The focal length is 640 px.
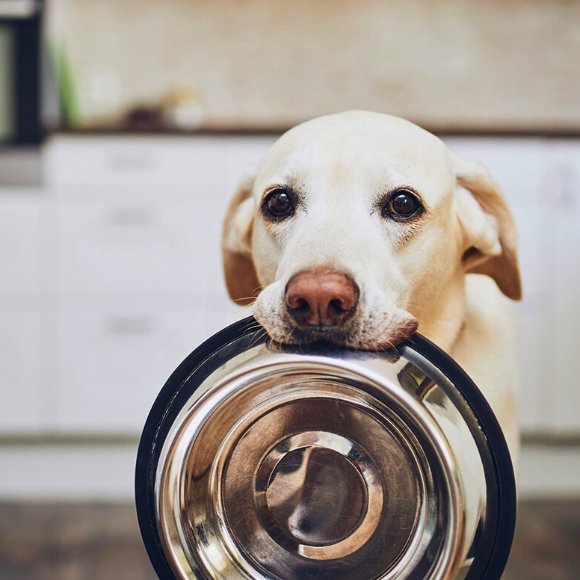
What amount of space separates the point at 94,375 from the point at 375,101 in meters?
1.69

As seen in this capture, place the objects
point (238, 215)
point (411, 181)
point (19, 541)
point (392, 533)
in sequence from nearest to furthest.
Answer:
point (392, 533) → point (411, 181) → point (238, 215) → point (19, 541)

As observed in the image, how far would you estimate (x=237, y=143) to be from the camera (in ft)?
6.79

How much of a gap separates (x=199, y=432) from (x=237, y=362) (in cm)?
5

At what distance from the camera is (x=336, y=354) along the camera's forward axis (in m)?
0.39

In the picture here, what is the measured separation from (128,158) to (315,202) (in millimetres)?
1563

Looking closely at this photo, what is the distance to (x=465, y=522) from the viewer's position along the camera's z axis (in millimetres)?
383

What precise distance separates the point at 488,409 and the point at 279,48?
2.64 meters

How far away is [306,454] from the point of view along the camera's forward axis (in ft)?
1.48

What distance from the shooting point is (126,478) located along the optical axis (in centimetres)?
209

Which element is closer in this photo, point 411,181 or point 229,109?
point 411,181

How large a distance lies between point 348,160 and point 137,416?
1.63 metres

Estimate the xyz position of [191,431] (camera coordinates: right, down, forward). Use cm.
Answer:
(-6, 9, 41)

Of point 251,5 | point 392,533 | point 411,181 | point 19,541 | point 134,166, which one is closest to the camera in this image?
point 392,533

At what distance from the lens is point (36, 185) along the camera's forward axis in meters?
2.08

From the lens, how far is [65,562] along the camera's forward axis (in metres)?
1.49

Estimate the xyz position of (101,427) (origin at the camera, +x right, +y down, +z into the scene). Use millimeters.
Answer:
(-611, 447, 2069)

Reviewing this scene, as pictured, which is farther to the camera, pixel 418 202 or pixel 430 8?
pixel 430 8

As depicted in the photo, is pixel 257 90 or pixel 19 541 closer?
pixel 19 541

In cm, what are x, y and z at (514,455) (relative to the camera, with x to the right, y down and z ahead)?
(25, 18, 71)

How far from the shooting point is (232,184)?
2093mm

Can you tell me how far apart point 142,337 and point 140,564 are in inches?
30.7

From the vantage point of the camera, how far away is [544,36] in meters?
2.73
